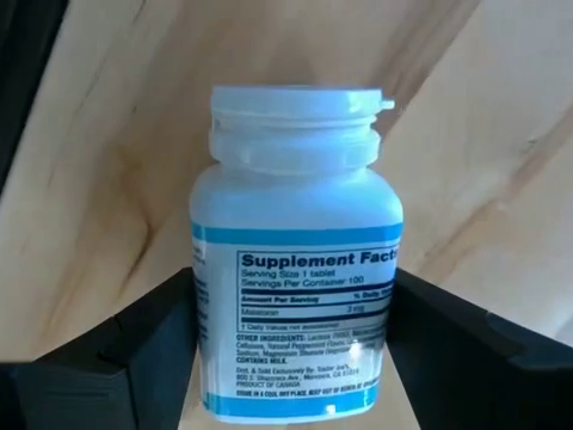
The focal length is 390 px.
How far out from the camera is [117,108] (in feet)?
0.345

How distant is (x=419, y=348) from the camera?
0.277 ft

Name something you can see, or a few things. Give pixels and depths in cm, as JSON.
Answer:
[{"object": "blue-banded supplement label", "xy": [294, 281], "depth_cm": 8.1}]

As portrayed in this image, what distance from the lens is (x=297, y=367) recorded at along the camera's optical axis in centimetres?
8.6

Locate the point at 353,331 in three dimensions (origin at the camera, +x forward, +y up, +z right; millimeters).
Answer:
(87, -26, 15)

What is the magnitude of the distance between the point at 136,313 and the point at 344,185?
49 mm

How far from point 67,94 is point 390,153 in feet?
0.302

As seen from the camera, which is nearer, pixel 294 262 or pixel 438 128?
pixel 294 262

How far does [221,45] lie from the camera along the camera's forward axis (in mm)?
99

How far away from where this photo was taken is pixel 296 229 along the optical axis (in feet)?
0.260

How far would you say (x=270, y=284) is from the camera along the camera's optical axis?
8.1 cm

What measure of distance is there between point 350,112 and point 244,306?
0.149 feet

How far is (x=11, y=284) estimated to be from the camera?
0.127 m

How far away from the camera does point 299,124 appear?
77mm

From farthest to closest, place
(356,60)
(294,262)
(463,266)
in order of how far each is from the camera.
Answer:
(463,266), (356,60), (294,262)

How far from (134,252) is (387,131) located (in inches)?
3.36

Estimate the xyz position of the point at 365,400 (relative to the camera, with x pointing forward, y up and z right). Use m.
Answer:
(0.093, -0.044, 0.019)

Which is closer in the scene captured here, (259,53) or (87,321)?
(259,53)
